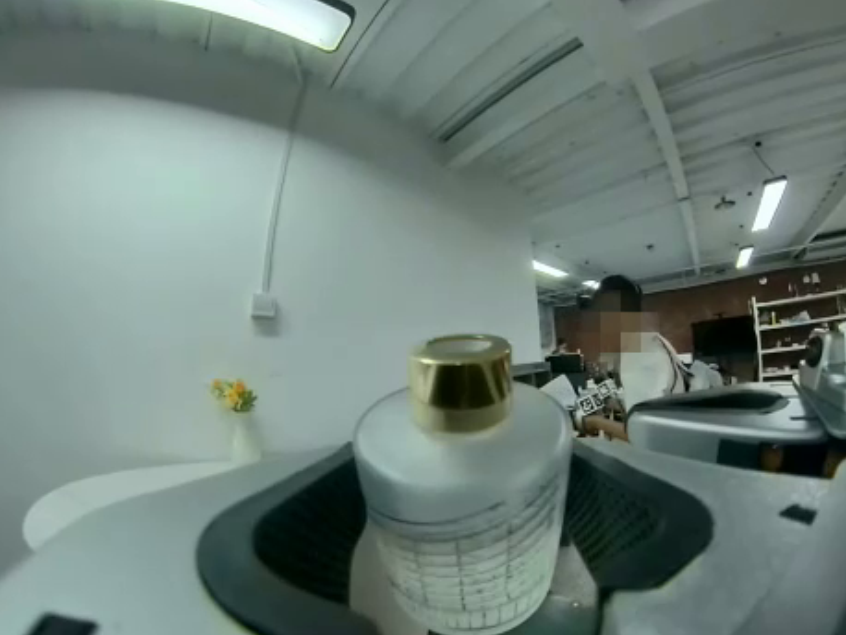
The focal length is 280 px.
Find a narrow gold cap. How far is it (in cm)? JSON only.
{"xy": [459, 375], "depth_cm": 6.4}
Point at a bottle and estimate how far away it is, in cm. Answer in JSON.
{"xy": [462, 458], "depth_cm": 6.4}
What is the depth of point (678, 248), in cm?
366.4
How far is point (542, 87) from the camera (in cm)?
127.3
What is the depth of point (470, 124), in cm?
157.5
